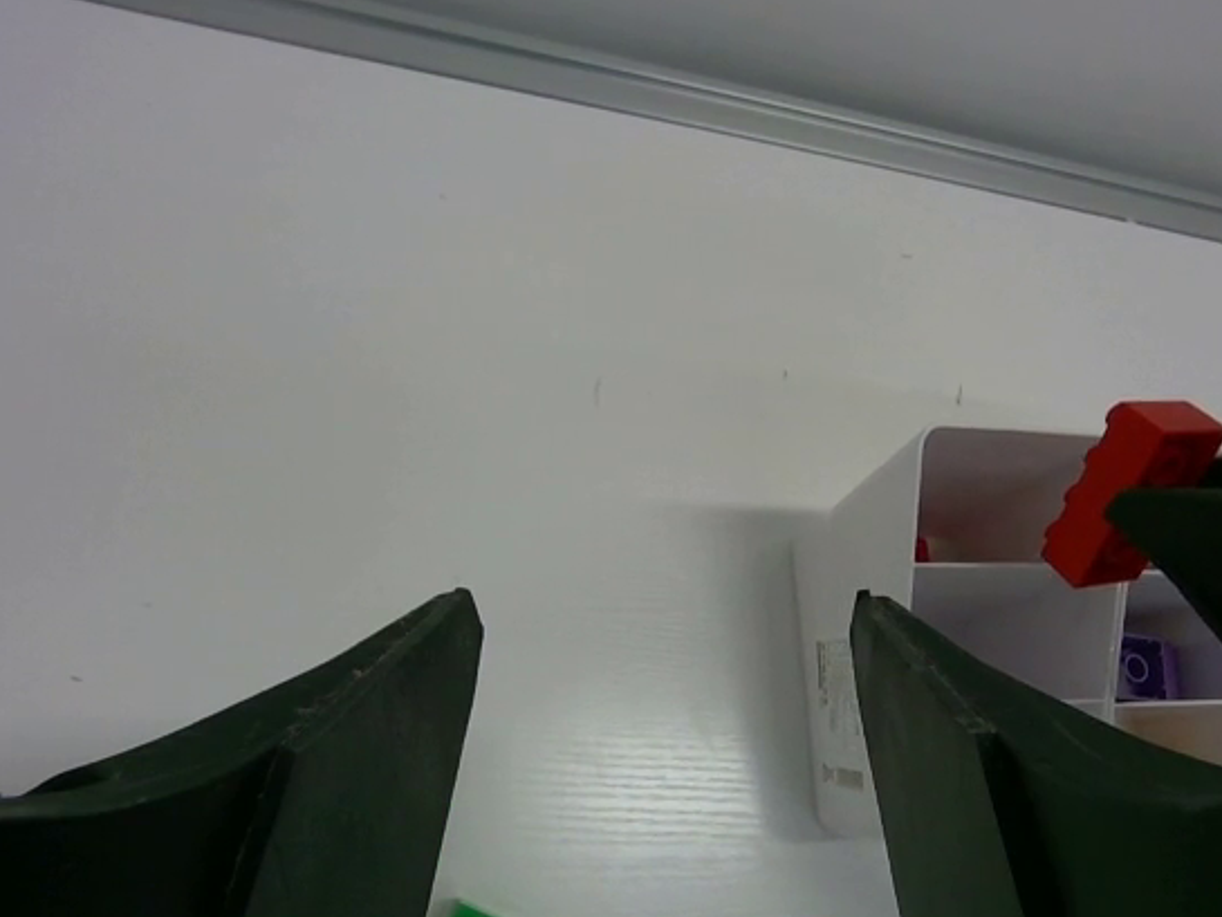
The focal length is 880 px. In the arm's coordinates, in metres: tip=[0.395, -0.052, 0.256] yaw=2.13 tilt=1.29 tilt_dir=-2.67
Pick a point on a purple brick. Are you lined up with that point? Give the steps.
Purple brick: at (1149, 660)
Where the gripper would land if it went straight down: (514, 773)
Gap right in the picture ~ 0.292 m
Gap up in the picture ~ 0.052 m
Picture right, in the arm's axes = (cos(yaw), sin(yaw)) = (cos(2.13), sin(2.13)) = (-0.531, 0.848)
Picture up, in the arm's axes = (-sin(yaw), cos(yaw)) = (-0.848, -0.531)
Move = gap right * picture right + gap up * picture up = 0.292 * (-0.531, 0.848) + 0.052 * (-0.848, -0.531) = (-0.199, 0.220) m
Goal = tip + move = (0.395, -0.052) + (-0.199, 0.220) = (0.196, 0.168) m
Length of the move = sqrt((-0.199)**2 + 0.220**2) = 0.297 m
Lined up (within 0.02 m)? 0.297 >= 0.02, so no
